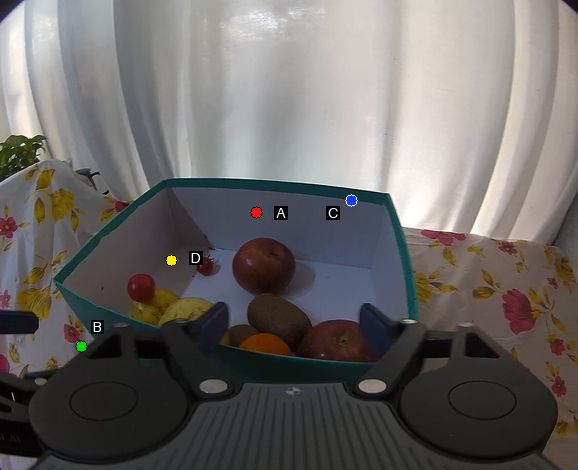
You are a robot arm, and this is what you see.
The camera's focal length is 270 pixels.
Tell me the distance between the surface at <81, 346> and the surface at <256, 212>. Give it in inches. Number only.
10.8
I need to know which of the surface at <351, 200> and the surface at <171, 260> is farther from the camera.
surface at <171, 260>
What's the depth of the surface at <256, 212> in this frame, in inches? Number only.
12.8
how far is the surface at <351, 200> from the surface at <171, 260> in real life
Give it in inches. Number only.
10.0
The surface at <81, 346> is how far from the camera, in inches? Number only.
8.8
